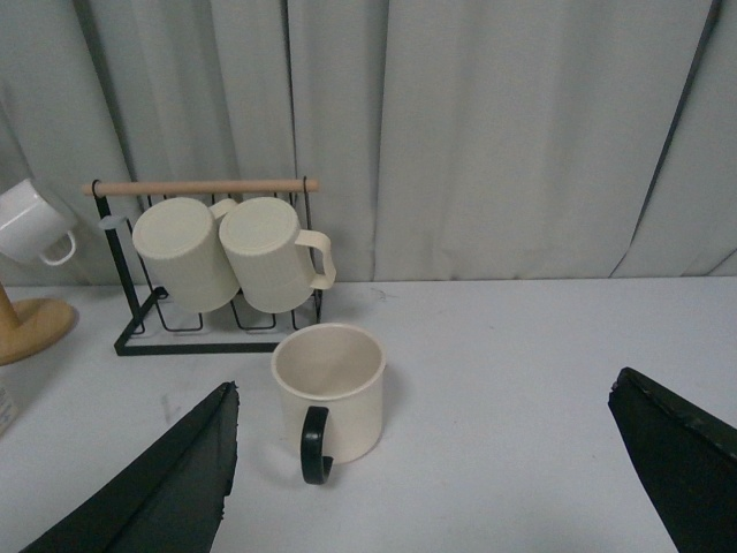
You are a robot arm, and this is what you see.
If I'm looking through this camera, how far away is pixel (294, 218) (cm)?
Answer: 42.8 cm
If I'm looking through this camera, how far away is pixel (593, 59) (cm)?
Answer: 46.5 cm
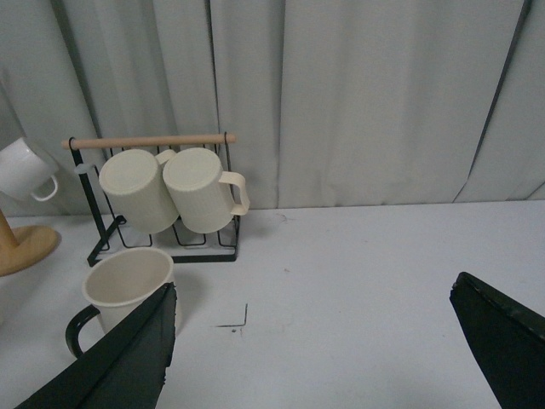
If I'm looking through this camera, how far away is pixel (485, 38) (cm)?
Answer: 45.9 cm
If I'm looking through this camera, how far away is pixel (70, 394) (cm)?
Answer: 6.1 cm
